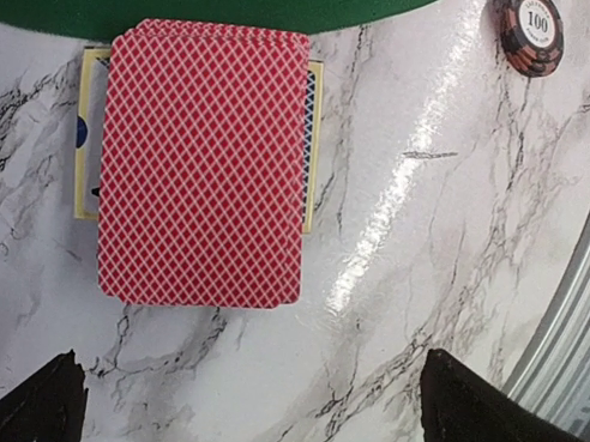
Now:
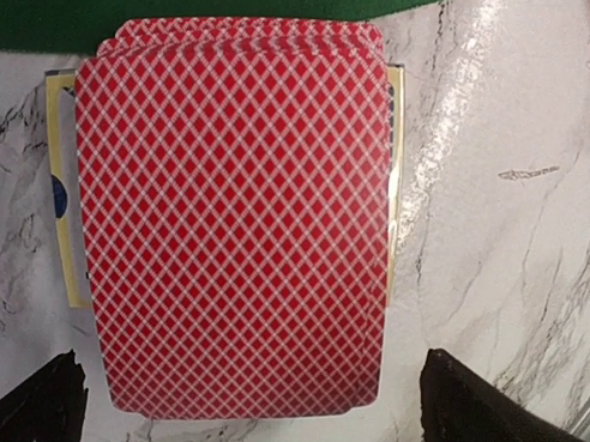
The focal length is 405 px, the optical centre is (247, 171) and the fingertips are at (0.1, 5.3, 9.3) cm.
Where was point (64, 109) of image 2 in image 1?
[95, 72]
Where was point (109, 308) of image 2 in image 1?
[110, 218]
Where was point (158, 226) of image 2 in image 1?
[153, 160]
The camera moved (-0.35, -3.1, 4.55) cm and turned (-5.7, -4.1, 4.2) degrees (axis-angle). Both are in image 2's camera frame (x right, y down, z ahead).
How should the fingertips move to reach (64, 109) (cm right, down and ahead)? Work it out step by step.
Same point in image 1: (95, 72)
Lens distortion: large, but it has little effect on this depth
Without the rotation = (95, 72) rotated by (5.7, 4.1, -4.2) degrees = (115, 42)
Parallax in y = 42 − 109 = -67 px
Pixels from centre = 42 − 171 = -129 px
Depth = (focal length × move down − pixels from centre × move ahead) / parallax = (405 × (-3.1) − (-129) × 4.55) / (-67) = (-1255.5 − (-586.95)) / (-67) = -668.55 / (-67) = 10.0 cm
Right of the camera ≈ -4.9 cm
Down from the camera ≈ -1.6 cm
Offset = (right, down, depth) − fingertips = (-4.9, -1.6, 10.0) − (0.1, 5.3, 9.3) = (-5.0, -6.9, 0.7) cm
Is that point where the fingertips would close? no
